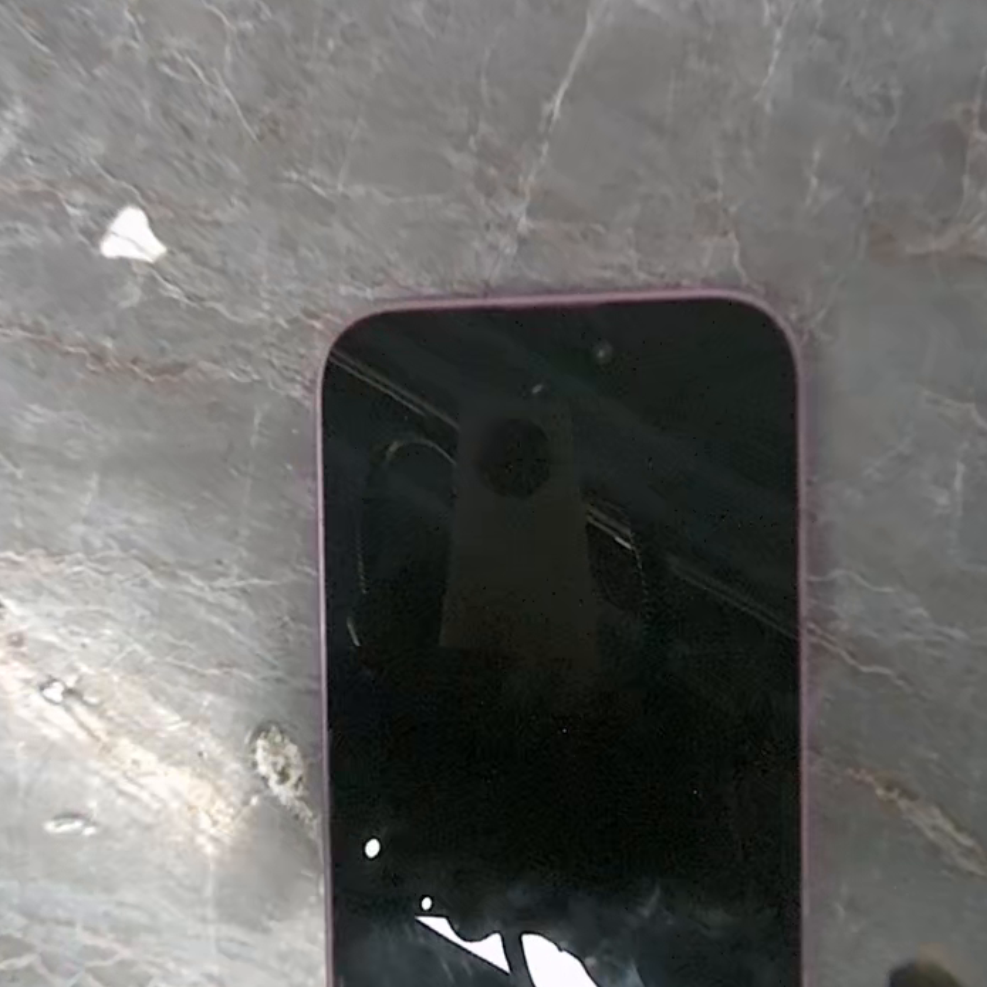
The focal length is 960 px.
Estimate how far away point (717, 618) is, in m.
0.142
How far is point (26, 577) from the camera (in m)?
0.160
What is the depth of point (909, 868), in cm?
14.9
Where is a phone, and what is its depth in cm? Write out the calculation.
Location: (563, 453)
Edges: (327, 823), (801, 819)
Span in the image = √((801 - 327)² + (823 - 819)²) = 474 px
Real span ≈ 7.1 cm
Depth = focal length · real span / span in the image = 960 · 7.1 / 474 = 14.4 cm
